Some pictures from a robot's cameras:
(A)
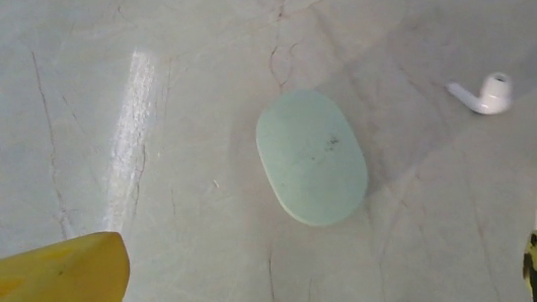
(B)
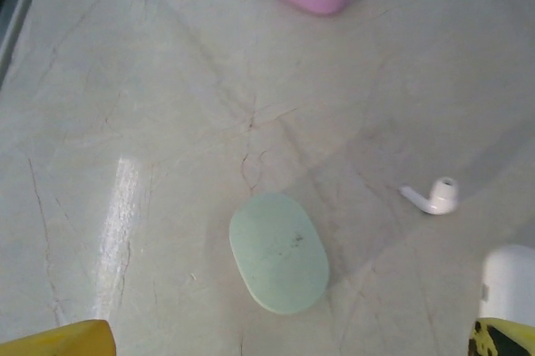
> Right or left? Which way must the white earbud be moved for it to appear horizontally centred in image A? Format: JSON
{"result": "left"}
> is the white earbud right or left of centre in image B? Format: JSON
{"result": "right"}
